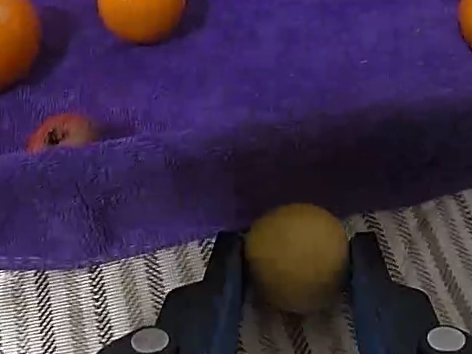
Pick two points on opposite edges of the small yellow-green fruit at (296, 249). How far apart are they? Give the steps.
Physical size ≈ 2.7 cm
Endpoints: (296, 203), (296, 313)
Apparent size = 313 − 203 = 110 px
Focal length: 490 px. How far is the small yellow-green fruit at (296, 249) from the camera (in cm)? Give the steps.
Distance = focal length × physical size ÷ apparent size = 490 × 2.7 ÷ 110 = 12.0 cm
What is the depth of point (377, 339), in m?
0.08
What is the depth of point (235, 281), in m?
0.10
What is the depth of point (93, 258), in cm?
11.8
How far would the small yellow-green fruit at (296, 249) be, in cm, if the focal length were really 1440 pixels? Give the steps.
Distance = focal length × physical size ÷ apparent size = 1440 × 2.7 ÷ 110 = 35.3 cm
